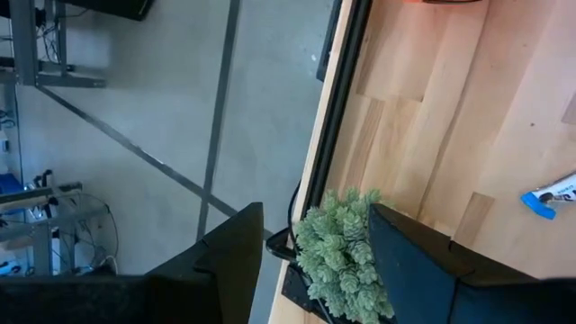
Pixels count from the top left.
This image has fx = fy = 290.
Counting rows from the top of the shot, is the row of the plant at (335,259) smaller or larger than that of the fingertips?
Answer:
The row number is larger for the plant at (335,259).
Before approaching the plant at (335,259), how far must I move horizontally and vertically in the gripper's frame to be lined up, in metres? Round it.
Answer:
Move the gripper 0.03 metres to the right and 0.13 metres down.
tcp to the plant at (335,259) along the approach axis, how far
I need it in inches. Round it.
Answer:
It's 6 inches.
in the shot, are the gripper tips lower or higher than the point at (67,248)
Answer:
In the shot, the gripper tips appear higher than the point at (67,248).
